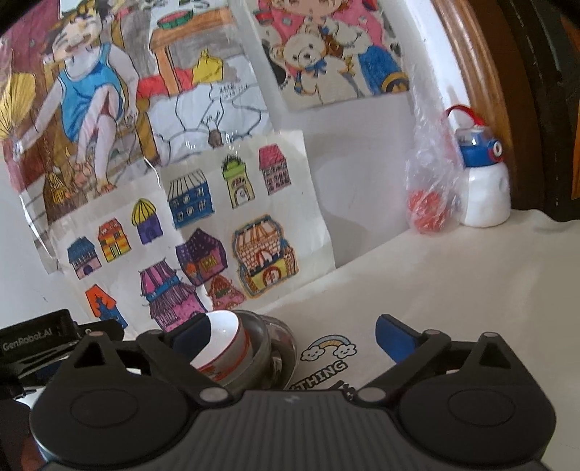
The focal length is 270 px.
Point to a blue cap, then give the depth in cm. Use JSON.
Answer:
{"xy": [477, 157], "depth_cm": 31.2}

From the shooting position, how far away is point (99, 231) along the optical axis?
10.88 inches

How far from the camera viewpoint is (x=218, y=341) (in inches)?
8.59

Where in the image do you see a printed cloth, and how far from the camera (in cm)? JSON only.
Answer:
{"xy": [471, 290], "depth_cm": 25.6}

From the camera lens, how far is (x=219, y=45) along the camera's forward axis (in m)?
0.27

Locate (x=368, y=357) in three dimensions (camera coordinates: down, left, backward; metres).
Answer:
(0.101, -0.072, -0.237)

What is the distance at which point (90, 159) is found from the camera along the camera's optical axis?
249 mm

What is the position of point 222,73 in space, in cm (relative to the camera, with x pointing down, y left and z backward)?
(-22.9, 9.1, -28.0)

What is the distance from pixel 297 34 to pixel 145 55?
0.21 m

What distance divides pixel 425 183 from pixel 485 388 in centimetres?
37.6

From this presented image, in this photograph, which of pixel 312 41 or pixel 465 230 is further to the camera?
pixel 465 230

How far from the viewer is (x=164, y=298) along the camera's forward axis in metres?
0.33

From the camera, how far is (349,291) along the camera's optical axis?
0.34 m

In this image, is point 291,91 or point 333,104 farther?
point 333,104

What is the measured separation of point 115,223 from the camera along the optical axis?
0.28 metres

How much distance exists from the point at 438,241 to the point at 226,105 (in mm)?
358

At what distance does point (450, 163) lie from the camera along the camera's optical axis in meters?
0.32

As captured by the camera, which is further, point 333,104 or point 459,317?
point 333,104

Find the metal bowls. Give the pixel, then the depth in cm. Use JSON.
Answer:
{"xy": [275, 347], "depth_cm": 24.5}

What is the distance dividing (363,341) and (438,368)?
198 millimetres
